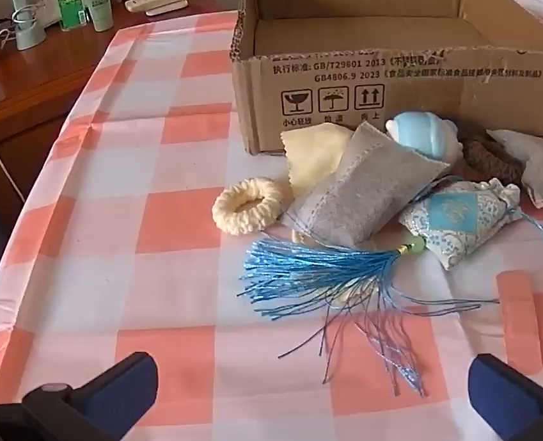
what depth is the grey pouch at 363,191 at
264 millimetres
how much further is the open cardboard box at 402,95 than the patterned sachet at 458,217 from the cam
54 millimetres
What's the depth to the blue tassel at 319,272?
258 millimetres
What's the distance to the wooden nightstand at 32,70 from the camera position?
657 millimetres
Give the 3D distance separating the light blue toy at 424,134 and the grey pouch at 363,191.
60 millimetres
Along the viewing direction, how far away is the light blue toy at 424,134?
283 millimetres
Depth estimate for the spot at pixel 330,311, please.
244 millimetres
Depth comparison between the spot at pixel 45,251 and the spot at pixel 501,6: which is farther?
The spot at pixel 501,6
